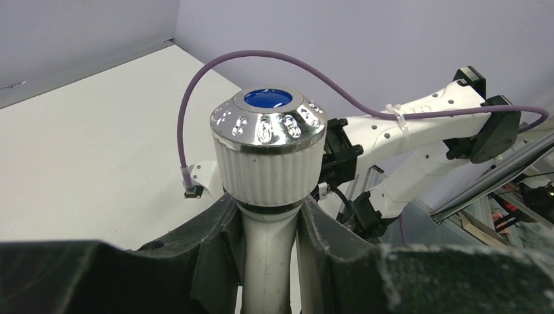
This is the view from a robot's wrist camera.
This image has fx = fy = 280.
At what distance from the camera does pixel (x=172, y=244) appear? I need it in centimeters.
7.2 cm
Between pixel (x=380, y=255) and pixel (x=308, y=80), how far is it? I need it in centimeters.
84.0 cm
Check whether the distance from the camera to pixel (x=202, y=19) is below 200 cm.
Yep
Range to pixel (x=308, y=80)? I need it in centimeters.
83.3 cm
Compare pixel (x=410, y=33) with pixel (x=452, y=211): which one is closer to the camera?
Pixel (x=410, y=33)
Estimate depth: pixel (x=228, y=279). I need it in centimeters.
8.9 cm
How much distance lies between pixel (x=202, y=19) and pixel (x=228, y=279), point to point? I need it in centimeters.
93.2 cm
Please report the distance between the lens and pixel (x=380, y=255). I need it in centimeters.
3.3 cm
